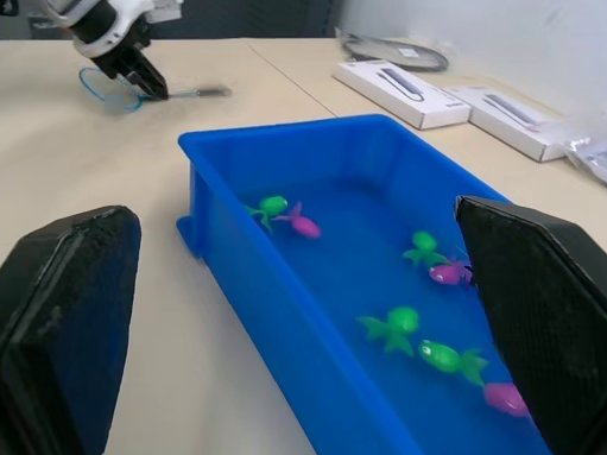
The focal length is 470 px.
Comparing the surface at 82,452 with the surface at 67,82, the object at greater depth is the surface at 67,82.
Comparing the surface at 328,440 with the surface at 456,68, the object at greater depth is the surface at 456,68.
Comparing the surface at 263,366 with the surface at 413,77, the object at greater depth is the surface at 413,77.
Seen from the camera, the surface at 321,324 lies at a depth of 22.0 cm.
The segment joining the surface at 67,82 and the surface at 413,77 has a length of 49.9 cm.
